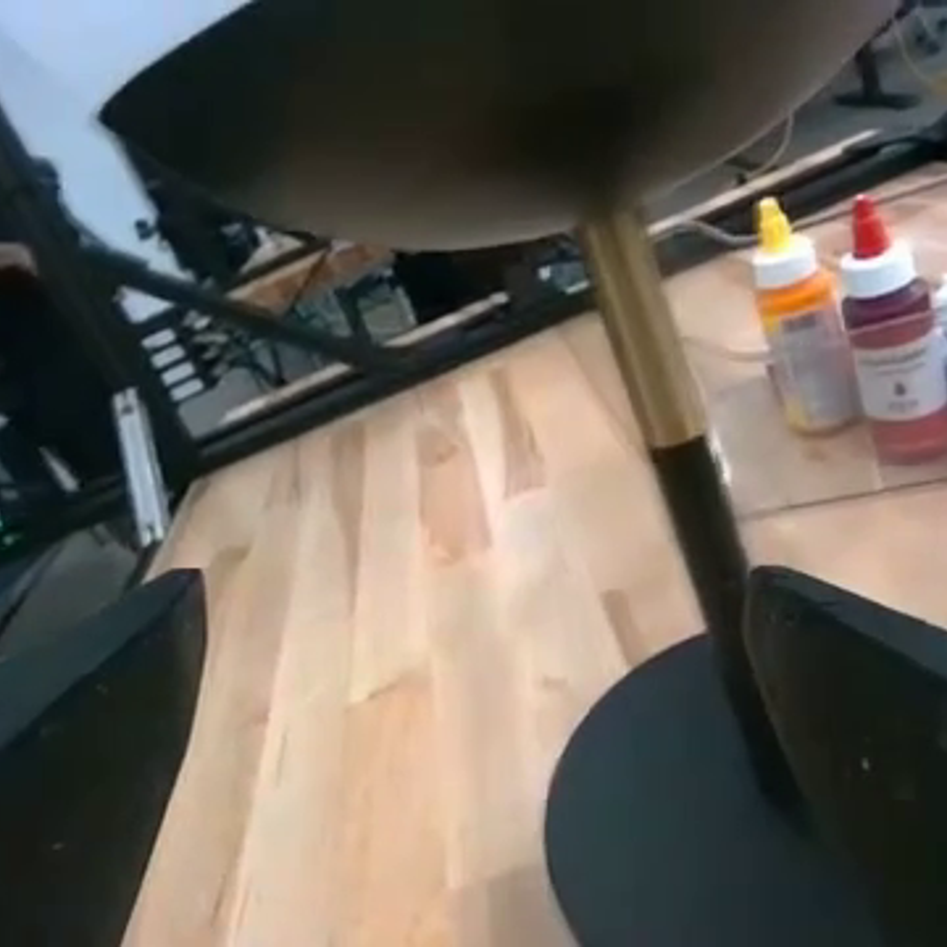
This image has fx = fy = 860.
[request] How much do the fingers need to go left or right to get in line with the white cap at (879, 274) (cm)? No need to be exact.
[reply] Should be 18 cm to the right.
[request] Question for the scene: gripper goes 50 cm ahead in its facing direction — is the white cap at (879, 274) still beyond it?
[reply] no
